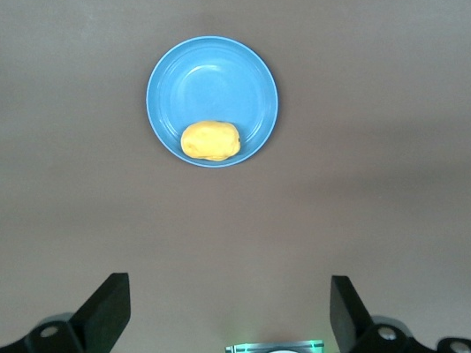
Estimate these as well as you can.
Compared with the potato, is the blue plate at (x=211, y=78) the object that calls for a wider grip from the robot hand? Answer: yes
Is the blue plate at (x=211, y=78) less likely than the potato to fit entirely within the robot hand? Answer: yes
